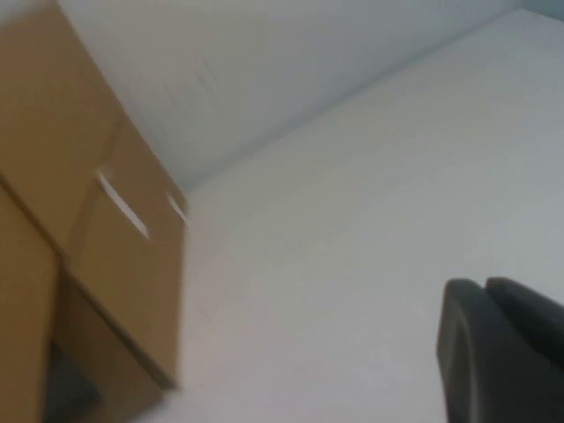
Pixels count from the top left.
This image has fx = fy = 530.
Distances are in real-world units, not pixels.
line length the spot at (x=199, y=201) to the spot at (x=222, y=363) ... 32.8 centimetres
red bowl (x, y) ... Can't see any red bowl
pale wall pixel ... (x=265, y=61)
